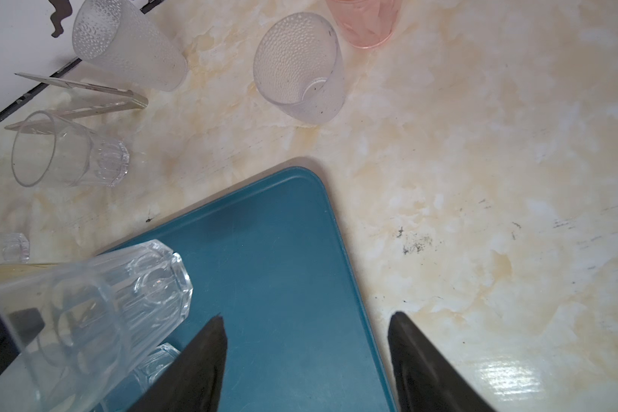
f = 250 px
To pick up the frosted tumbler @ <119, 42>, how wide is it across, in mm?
Looks like 70 mm.
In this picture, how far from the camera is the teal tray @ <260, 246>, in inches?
The depth is 11.0 in.
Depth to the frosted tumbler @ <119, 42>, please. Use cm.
25.5 cm.
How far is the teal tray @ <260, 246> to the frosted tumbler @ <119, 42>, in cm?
I'd say 24.1 cm.
